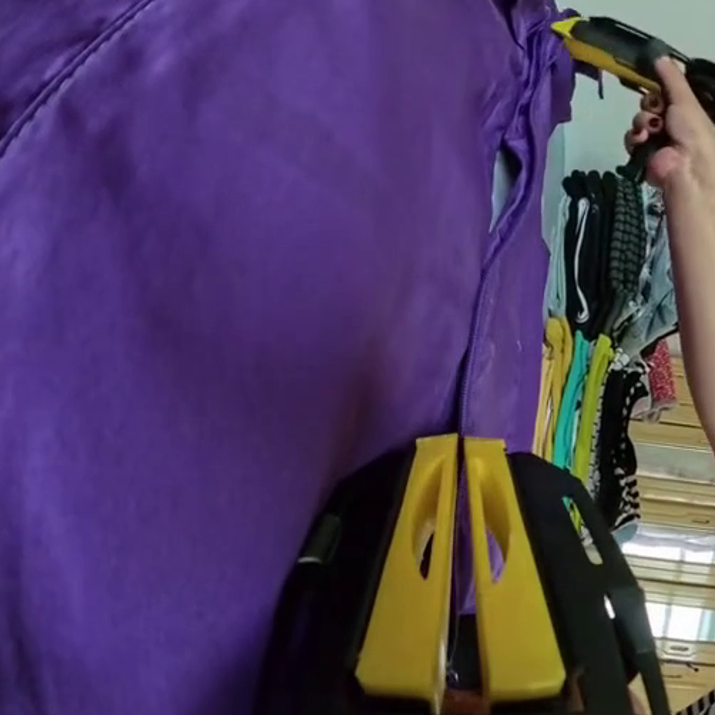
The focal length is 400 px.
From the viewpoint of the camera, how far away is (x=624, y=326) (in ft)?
2.996

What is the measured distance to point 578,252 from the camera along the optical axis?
36.71 inches

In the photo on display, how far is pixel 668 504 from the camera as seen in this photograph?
1612mm

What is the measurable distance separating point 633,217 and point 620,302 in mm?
257

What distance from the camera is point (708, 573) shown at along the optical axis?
1348 millimetres

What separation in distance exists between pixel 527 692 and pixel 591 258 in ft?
3.554

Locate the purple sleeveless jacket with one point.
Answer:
[158, 329]

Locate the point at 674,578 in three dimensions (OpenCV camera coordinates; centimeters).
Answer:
(168.6, 113.9, 143.9)

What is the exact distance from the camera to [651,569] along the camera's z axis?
1.532 m

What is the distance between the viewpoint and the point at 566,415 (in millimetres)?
705

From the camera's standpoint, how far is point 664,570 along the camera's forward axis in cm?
149.0

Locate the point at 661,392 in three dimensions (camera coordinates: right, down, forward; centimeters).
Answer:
(127.8, 8.8, 136.7)

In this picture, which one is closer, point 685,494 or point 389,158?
point 389,158

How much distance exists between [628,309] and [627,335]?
0.101 metres

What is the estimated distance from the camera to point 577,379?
0.726 m

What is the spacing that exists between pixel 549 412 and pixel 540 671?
754 millimetres

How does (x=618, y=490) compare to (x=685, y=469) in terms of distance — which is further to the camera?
(x=685, y=469)

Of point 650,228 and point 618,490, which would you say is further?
point 650,228
